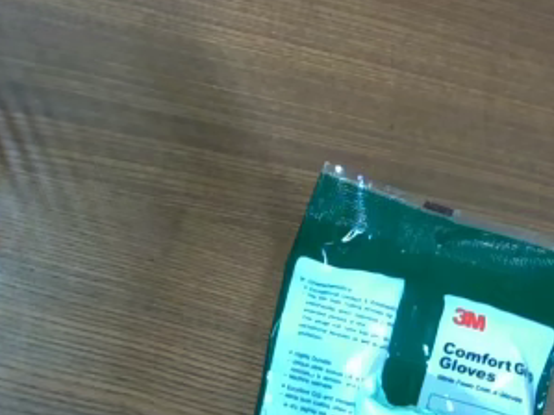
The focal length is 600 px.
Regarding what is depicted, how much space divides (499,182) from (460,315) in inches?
3.31

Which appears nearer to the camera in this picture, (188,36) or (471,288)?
(471,288)

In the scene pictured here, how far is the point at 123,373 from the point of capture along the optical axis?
0.267 meters

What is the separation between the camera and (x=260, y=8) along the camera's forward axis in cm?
33.0

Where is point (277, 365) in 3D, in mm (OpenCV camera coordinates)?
(0, 71, 265)

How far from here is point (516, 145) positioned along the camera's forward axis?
33.0 centimetres

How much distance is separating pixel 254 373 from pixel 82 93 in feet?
0.529

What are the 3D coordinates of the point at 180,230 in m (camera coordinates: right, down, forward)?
(-0.046, 0.011, 0.290)

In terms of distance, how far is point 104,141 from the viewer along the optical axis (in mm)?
297

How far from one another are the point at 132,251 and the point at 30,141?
7.3 centimetres

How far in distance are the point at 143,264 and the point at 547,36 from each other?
26.2cm

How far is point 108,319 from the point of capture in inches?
10.74

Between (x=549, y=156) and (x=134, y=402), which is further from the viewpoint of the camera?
(x=549, y=156)

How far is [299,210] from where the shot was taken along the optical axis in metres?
0.302

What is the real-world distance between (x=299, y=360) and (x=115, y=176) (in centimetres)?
12.4

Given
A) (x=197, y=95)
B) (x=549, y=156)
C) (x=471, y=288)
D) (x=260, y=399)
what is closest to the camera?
(x=260, y=399)

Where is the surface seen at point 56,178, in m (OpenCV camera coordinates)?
(-0.105, -0.013, 0.288)

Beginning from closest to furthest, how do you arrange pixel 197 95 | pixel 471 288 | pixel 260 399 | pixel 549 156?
1. pixel 260 399
2. pixel 471 288
3. pixel 197 95
4. pixel 549 156

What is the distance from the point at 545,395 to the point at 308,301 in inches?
4.89

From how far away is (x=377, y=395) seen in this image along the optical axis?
0.806ft

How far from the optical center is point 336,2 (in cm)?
33.9

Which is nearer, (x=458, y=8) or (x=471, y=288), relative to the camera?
(x=471, y=288)

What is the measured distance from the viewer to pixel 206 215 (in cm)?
29.4
